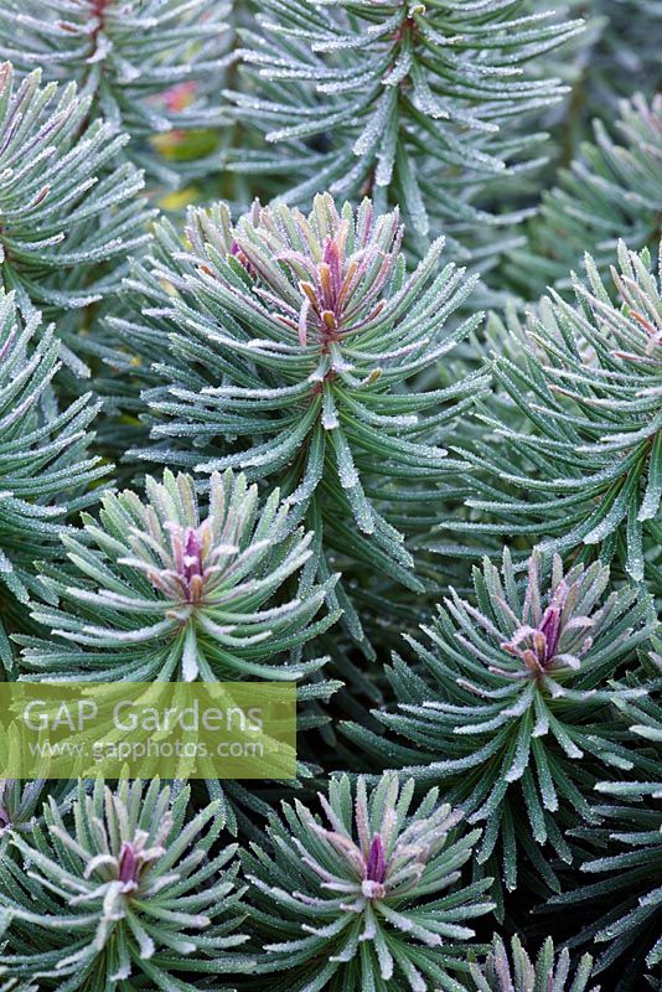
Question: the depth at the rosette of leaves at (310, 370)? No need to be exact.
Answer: 0.46 meters or so.

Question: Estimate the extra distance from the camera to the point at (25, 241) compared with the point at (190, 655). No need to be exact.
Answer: About 0.09 meters.

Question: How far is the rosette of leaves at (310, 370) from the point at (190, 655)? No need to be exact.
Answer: Roughly 0.09 meters.

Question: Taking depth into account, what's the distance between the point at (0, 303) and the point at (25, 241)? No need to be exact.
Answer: It's about 0.04 meters.

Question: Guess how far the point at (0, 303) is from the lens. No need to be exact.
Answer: Looks like 0.47 meters.

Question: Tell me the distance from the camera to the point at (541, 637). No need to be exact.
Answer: About 0.43 meters from the camera.

